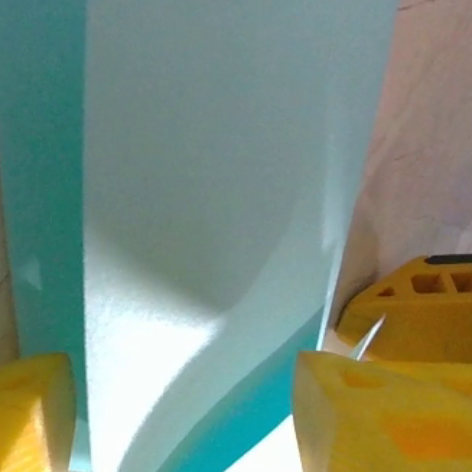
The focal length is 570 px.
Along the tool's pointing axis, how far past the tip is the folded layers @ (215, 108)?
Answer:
0.9 in.
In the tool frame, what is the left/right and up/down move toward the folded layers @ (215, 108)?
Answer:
Right by 0.2 in, up by 1.6 in.
